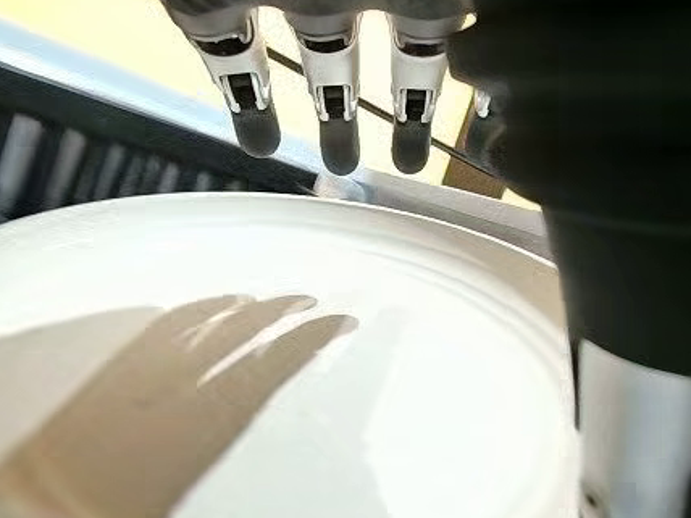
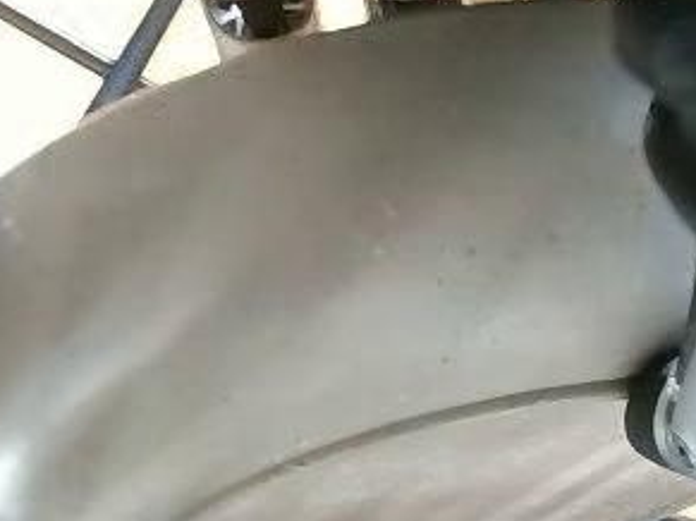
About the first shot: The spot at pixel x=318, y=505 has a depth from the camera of 5.3 inches.
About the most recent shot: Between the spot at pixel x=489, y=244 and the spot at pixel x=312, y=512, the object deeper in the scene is the spot at pixel x=312, y=512.
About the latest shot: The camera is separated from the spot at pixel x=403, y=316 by 3.8 inches.
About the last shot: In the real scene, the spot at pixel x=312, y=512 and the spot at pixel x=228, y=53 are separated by 3.0 inches, point to point.
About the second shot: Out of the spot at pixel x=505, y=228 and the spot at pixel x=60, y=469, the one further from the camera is the spot at pixel x=60, y=469.
